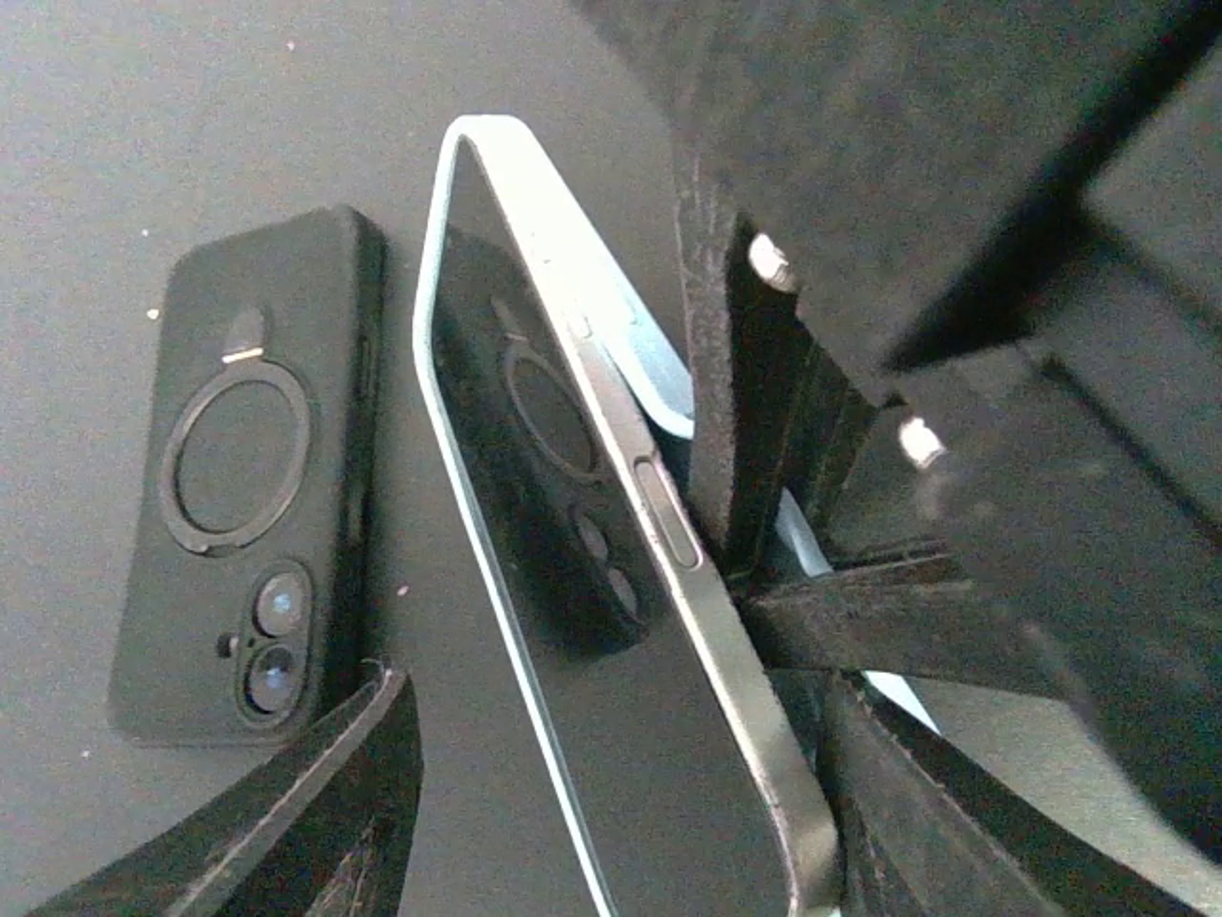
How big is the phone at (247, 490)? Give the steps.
Physical span ≈ 14.7 cm
Edges: (227, 742), (269, 226)
Span in the image = √((269 - 227)² + (742 - 226)²) = 518 px
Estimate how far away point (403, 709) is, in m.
0.091
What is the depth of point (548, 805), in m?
0.159
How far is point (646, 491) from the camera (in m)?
0.101
